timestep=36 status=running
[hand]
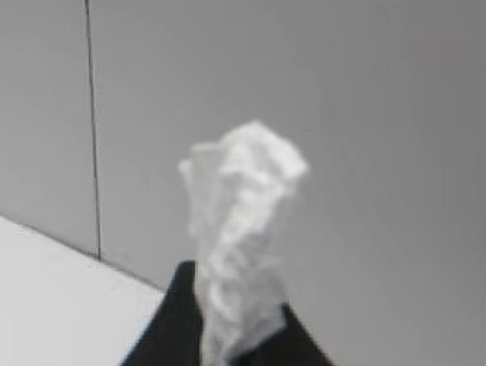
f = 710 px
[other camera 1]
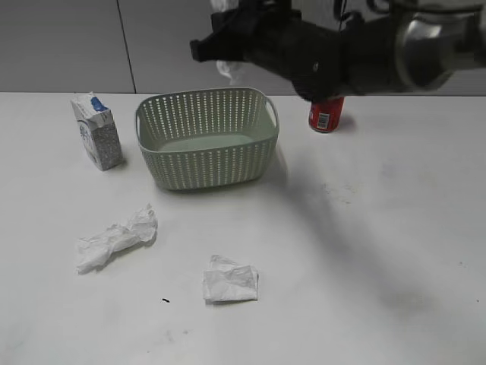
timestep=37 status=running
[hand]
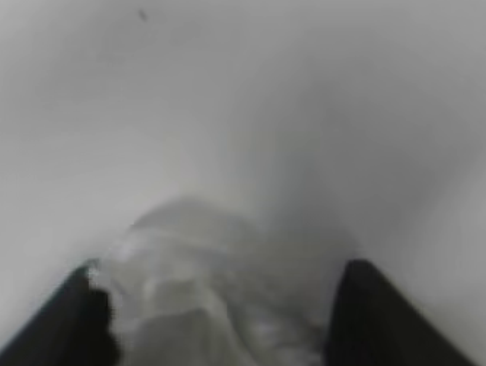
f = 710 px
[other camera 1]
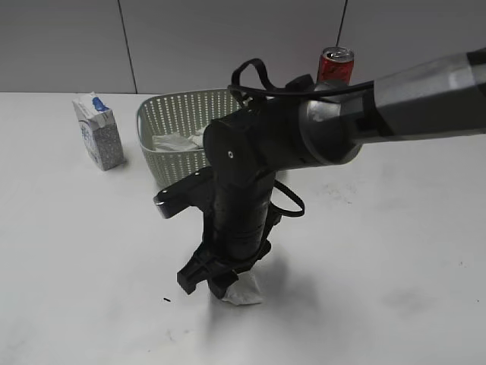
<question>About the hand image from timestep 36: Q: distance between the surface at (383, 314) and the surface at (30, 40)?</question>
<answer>231 mm</answer>
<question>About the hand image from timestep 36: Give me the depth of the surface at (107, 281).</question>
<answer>423 mm</answer>
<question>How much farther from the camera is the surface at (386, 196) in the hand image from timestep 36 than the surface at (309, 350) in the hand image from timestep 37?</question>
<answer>202 mm</answer>
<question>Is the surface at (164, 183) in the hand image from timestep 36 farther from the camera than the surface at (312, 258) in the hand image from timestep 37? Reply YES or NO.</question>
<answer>YES</answer>
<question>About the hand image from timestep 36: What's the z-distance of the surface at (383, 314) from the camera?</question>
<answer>341 mm</answer>
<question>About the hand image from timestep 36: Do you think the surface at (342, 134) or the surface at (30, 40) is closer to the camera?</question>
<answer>The surface at (342, 134)</answer>
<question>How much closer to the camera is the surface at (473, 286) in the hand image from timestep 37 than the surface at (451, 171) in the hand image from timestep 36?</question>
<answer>170 mm</answer>
